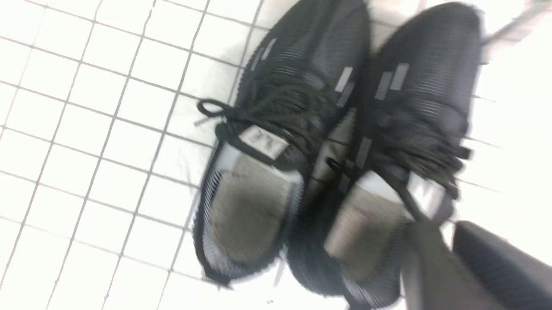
[request] Give me the depth of pixel x=275, y=147. (in millimetres) Digits only.
[reply] 263
[request] For this photo, is pixel x=359, y=39 or pixel x=7, y=159 closer to the camera?
[reply] pixel x=359, y=39
[request] How far is pixel x=11, y=240 from me, looking through this camera (millimetres)? Digits only.
[reply] 365
[request] Compare the depth of pixel x=296, y=139 and pixel x=179, y=154. Which is farther?
[reply] pixel x=179, y=154
[request] How far back from the lens is pixel x=538, y=113 (millimetres)? Digits only.
[reply] 363
